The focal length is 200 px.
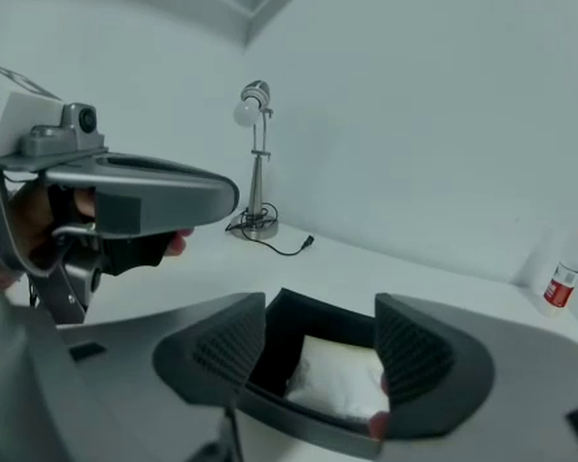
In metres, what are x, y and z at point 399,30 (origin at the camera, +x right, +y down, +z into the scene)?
(0.288, -0.533, 0.311)

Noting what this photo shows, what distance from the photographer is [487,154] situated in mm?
306

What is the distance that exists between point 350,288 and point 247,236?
31.3 cm

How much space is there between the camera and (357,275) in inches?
17.45

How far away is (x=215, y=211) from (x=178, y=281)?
1.143 ft

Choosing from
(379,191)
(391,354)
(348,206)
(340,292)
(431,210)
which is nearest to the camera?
(391,354)

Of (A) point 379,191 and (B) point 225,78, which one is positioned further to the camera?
(B) point 225,78

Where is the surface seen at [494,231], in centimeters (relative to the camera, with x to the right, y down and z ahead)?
(50.9, 2.3, 34.7)

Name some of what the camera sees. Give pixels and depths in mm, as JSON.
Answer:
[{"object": "soft white pack", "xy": [337, 376], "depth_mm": 181}]

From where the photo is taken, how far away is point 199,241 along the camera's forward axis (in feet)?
1.78

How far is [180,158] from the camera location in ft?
2.06

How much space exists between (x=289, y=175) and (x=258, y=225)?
0.21 m

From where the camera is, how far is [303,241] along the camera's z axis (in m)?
0.59

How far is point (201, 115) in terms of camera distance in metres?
0.62

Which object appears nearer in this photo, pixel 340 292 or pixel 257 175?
pixel 340 292

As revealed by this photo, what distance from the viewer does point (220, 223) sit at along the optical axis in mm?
666

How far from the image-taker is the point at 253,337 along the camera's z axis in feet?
0.30

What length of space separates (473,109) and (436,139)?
0.12m
